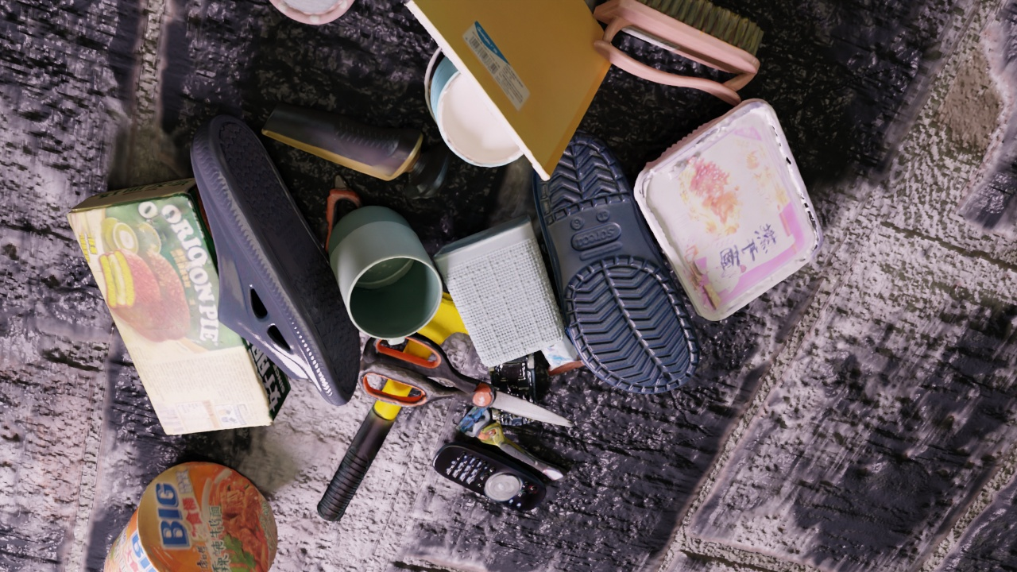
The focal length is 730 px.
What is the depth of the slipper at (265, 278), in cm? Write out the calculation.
Edges: (213, 117), (338, 405)
True size parallel to the image plane ≈ 27.5 cm
Size in pixels = sqrt((338 - 213)^2 + (405 - 117)^2) = 314 px
Depth = focal length * true size / size in pixels = 730 * 27.5 / 314 = 63.9 cm
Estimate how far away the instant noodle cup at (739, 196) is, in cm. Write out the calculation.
Edges: (690, 133), (777, 285)
True size parallel to the image plane ≈ 15.8 cm
Size in pixels = sqrt((777 - 690)^2 + (285 - 133)^2) = 175 px
Depth = focal length * true size / size in pixels = 730 * 15.8 / 175 = 65.9 cm
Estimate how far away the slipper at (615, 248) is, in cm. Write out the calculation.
Edges: (572, 138), (682, 385)
True size parallel to the image plane ≈ 25.0 cm
Size in pixels = sqrt((682 - 572)^2 + (385 - 138)^2) = 270 px
Depth = focal length * true size / size in pixels = 730 * 25.0 / 270 = 67.6 cm
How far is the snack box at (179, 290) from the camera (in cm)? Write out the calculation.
Edges: (125, 188), (235, 429)
True size parallel to the image plane ≈ 24.8 cm
Size in pixels = sqrt((235 - 125)^2 + (429 - 188)^2) = 265 px
Depth = focal length * true size / size in pixels = 730 * 24.8 / 265 = 68.3 cm
